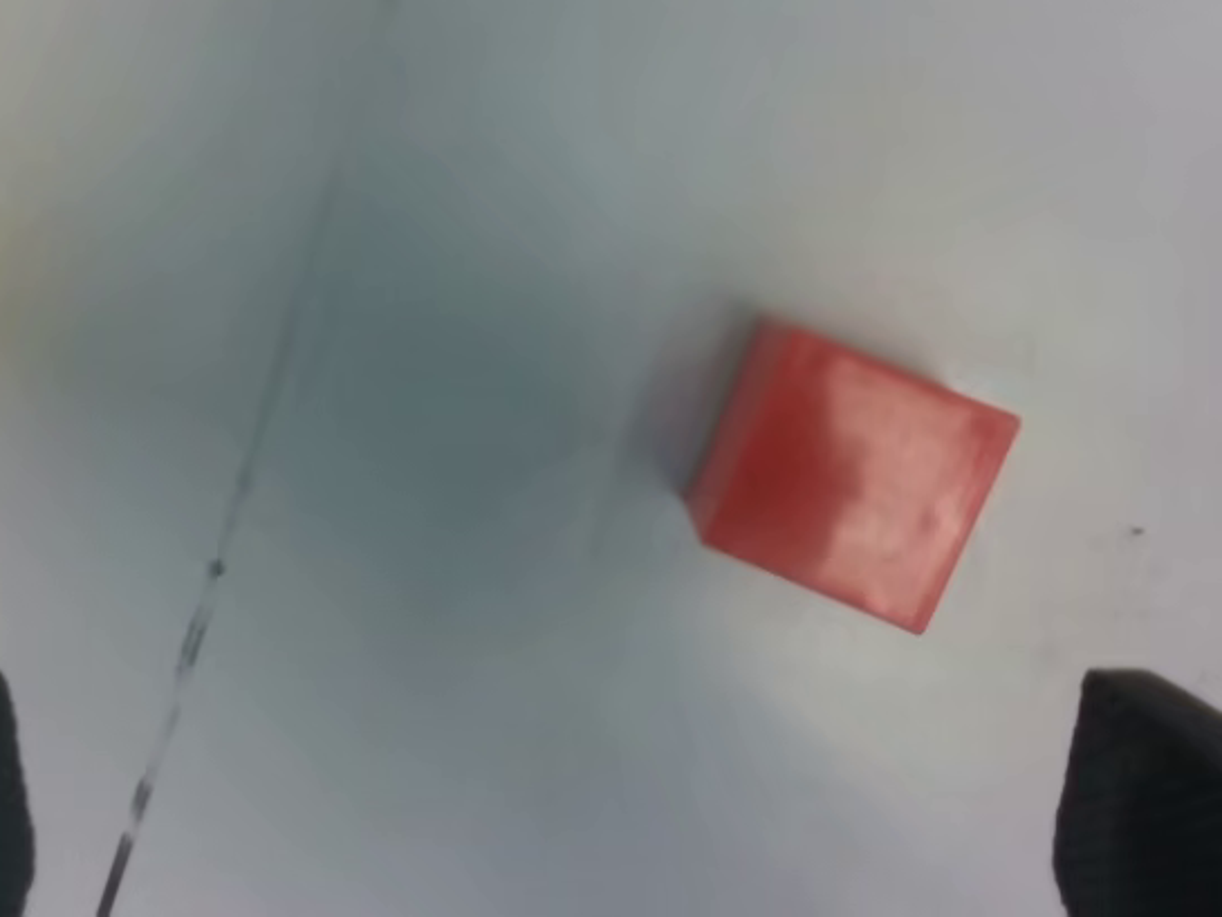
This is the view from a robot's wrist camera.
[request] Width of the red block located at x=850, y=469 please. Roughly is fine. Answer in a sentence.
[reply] I'd put it at 49 millimetres.
